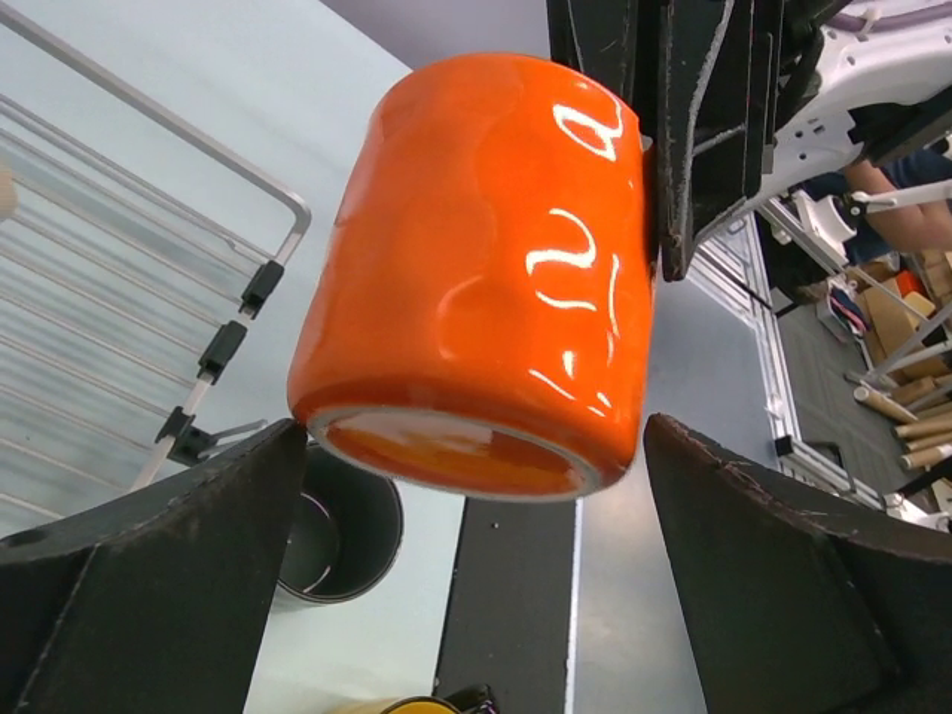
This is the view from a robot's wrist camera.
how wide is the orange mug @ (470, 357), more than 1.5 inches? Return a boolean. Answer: True
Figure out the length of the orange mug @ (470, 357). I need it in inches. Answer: 4.2 inches.
